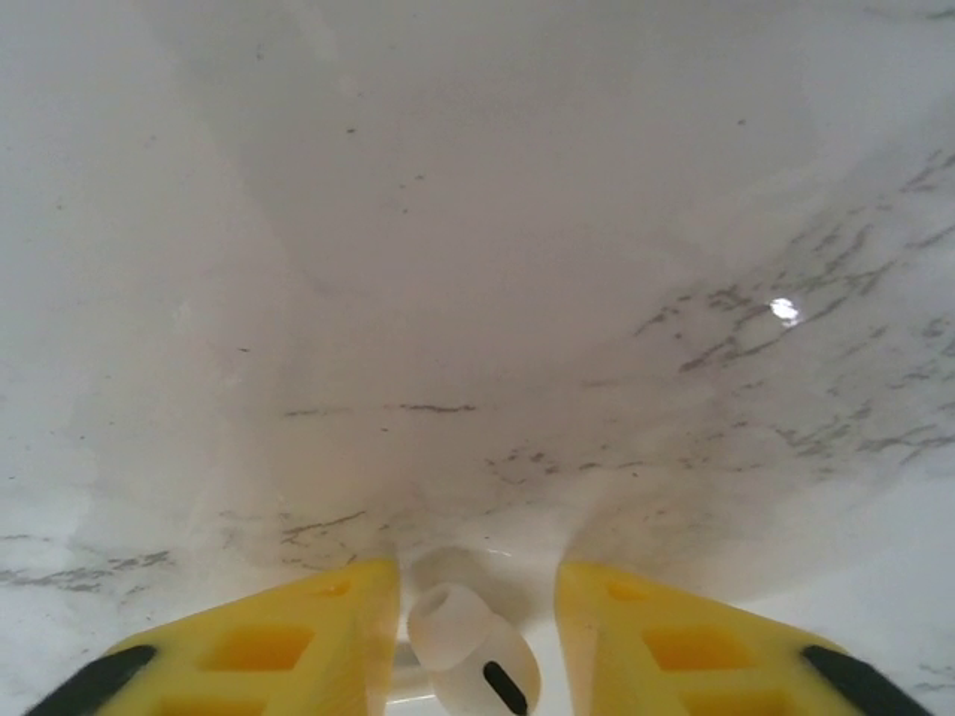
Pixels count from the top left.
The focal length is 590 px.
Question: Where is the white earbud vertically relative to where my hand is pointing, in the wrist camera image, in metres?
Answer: down: 0.003

